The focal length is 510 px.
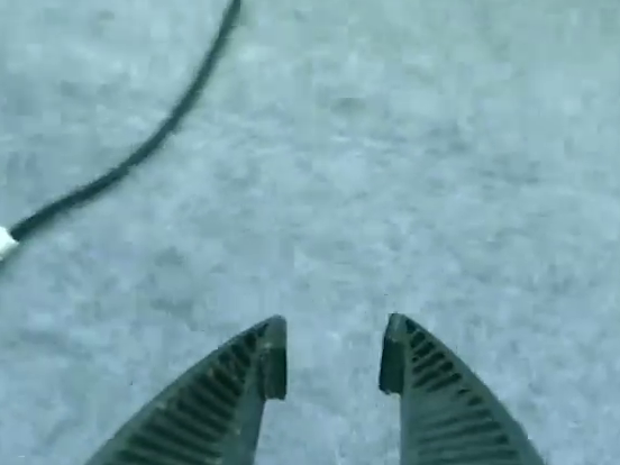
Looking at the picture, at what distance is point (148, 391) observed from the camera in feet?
0.553

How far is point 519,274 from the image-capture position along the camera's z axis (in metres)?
0.182

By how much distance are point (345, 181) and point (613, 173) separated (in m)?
0.103

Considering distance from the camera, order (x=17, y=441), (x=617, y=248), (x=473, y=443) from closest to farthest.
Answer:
(x=473, y=443)
(x=17, y=441)
(x=617, y=248)

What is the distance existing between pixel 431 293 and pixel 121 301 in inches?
4.22

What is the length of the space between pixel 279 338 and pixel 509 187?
117 millimetres

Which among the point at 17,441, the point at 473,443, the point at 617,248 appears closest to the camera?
the point at 473,443

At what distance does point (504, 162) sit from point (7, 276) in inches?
7.12

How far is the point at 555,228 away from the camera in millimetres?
186

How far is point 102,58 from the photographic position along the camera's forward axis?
19.2cm

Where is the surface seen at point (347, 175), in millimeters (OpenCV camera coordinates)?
(14, -21, 186)

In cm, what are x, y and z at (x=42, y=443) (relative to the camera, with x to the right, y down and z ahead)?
(-8.5, 6.7, 16.3)

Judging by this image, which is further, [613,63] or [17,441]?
[613,63]

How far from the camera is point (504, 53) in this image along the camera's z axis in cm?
20.0

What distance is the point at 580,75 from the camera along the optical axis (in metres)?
0.199

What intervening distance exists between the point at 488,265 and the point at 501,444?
0.106 metres

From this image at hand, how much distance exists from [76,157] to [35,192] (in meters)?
0.018

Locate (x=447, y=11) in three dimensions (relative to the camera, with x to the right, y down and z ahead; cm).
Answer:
(5.5, -8.8, 20.2)

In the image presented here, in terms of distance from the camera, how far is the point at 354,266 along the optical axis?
7.06 inches

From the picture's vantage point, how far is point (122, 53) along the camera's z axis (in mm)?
193

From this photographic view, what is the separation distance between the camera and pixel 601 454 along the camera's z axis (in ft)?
0.560

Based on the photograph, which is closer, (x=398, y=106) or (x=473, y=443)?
(x=473, y=443)

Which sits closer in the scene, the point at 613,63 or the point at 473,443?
the point at 473,443
